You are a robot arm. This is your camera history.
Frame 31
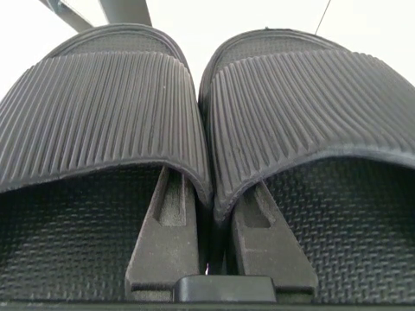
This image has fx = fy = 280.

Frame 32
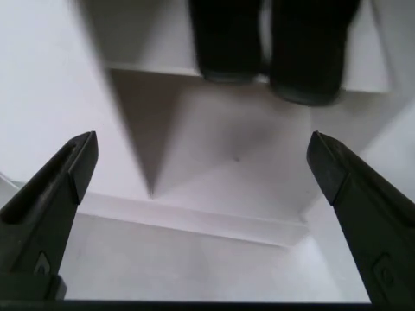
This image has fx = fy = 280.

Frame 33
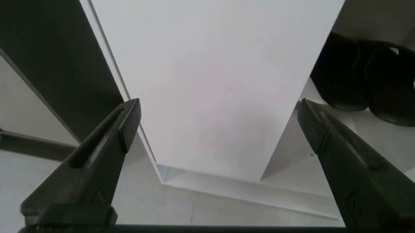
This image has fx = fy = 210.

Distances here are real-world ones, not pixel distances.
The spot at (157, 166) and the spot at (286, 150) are 30 centimetres apart.
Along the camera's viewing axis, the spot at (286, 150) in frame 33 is 48 centimetres out.
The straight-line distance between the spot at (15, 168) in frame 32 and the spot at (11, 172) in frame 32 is 2 centimetres.
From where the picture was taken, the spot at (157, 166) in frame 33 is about 51 centimetres away.
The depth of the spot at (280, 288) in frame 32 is 43 centimetres.
